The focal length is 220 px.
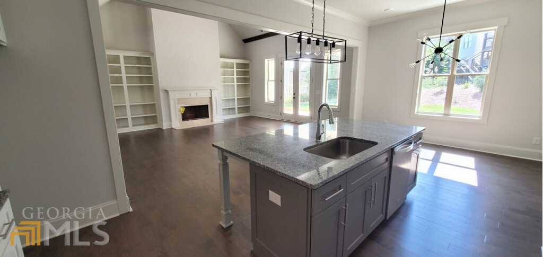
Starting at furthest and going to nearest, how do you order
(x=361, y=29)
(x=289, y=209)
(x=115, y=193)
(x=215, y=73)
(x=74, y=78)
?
1. (x=215, y=73)
2. (x=361, y=29)
3. (x=115, y=193)
4. (x=74, y=78)
5. (x=289, y=209)

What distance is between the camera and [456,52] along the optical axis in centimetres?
432

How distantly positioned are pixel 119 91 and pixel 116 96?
6.2 inches

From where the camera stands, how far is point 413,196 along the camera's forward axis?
2.67 meters

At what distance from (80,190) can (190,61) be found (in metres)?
5.36

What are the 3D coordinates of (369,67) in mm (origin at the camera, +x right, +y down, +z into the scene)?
(2485, -1554, 5629)

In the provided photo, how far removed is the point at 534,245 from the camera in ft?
6.00

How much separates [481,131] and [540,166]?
0.95 meters

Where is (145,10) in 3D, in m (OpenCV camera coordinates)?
(-3.57, -3.32, 6.29)

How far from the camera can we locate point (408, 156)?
7.43 ft

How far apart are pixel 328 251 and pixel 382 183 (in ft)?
2.72

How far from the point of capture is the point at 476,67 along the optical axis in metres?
4.18

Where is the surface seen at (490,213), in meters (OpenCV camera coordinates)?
(2.26, 0.87, 2.29)

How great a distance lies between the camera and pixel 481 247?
1823 millimetres

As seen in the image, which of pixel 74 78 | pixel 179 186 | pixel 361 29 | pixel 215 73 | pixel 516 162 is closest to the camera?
pixel 74 78

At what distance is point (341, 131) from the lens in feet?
7.92

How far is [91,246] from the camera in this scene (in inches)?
74.7

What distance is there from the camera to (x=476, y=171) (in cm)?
335

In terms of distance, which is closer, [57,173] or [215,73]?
[57,173]

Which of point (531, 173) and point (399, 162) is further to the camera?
point (531, 173)

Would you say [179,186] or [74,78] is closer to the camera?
[74,78]

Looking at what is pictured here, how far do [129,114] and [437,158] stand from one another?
7.31m

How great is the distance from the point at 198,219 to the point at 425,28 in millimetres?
5526
